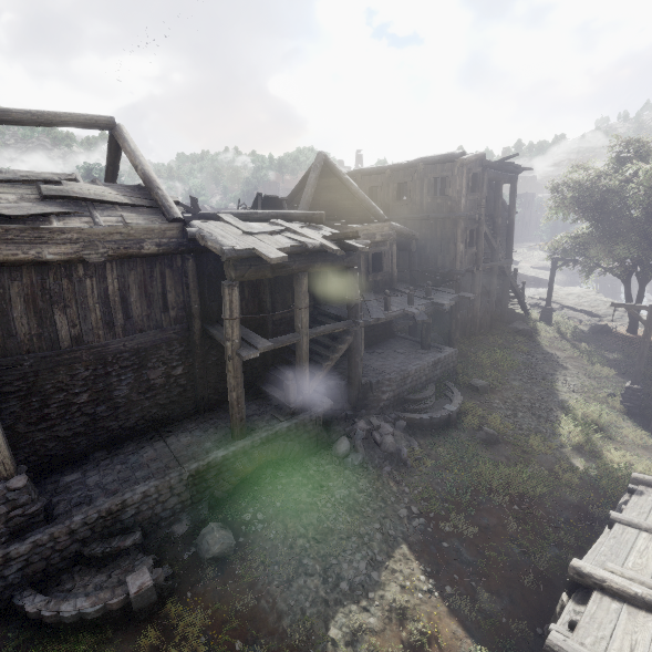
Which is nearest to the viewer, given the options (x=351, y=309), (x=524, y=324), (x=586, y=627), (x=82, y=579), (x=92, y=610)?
(x=586, y=627)

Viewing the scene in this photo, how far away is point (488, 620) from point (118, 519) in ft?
27.7

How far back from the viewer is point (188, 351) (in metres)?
10.8

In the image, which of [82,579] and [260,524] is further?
[260,524]

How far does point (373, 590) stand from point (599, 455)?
1010 cm

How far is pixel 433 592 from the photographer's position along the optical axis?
802 centimetres

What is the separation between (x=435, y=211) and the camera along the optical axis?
62.9 ft

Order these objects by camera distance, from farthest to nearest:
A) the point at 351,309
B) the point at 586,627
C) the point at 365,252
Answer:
1. the point at 365,252
2. the point at 351,309
3. the point at 586,627

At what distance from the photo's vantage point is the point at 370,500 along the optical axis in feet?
32.9

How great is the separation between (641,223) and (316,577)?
1155 inches

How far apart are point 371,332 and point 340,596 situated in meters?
10.7

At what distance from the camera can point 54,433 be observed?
29.2 ft

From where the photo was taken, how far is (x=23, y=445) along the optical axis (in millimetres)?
8507

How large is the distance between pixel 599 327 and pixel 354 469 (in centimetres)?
2365

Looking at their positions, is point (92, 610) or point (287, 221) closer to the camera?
point (92, 610)

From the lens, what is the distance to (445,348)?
1599 centimetres

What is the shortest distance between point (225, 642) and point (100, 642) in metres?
2.29

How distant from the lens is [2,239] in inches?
299

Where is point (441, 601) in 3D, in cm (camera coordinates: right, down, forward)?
(258, 618, 788)

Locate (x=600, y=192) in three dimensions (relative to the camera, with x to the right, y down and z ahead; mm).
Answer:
(17666, -8611, 22897)

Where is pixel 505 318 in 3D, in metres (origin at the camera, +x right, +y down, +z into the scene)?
(12.31, -0.53, 24.32)

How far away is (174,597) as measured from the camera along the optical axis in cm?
733

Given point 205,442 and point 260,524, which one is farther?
point 205,442
